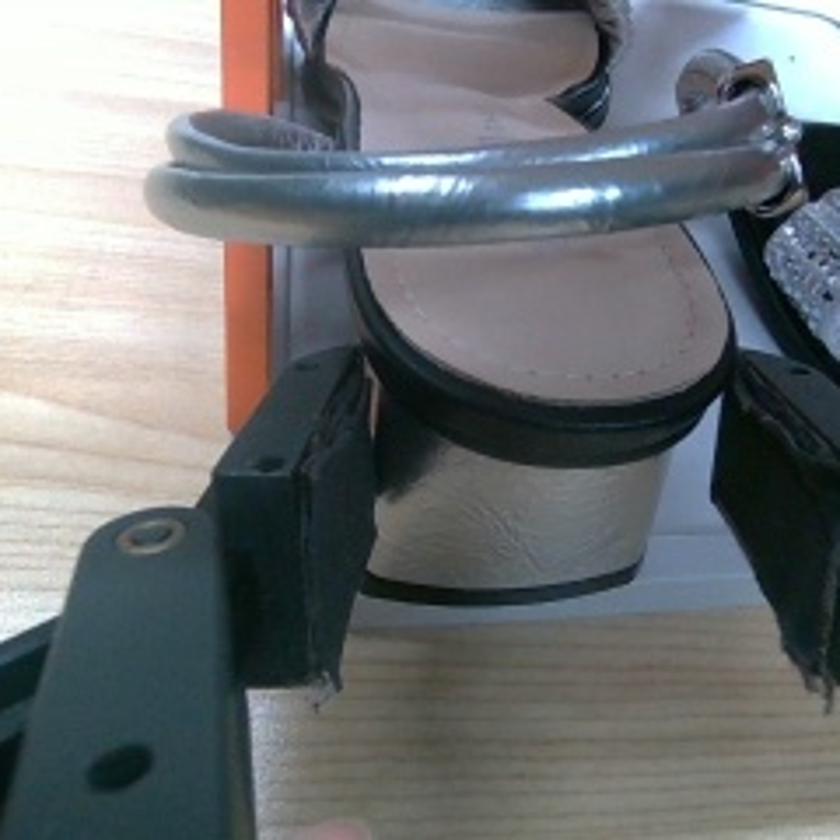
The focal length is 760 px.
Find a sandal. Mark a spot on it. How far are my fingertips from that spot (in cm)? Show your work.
Where the fingertips would meet: pixel (564, 433), depth ≈ 11.2 cm
Sandal: pixel (551, 344), depth ≈ 9.4 cm
Forward = object depth - fingertip depth = 9.4 - 11.2 = -1.8 cm
Right of the fingertips ≈ -0.3 cm
Down from the fingertips ≈ -1.1 cm
Distance = √(forward² + right² + down²) = √((-1.8)² + (-0.3)² + (-1.1)²) = 2.1 cm
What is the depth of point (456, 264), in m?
0.10
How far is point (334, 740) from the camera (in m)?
0.12
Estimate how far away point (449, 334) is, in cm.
9.3
